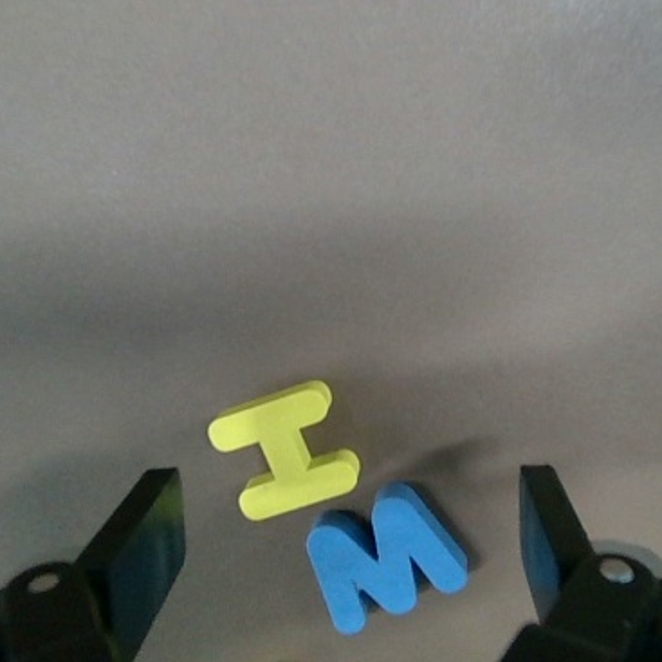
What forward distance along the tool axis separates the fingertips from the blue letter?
0.5 inches.
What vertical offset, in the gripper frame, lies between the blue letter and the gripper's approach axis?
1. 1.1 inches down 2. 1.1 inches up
1. 1.1 inches down
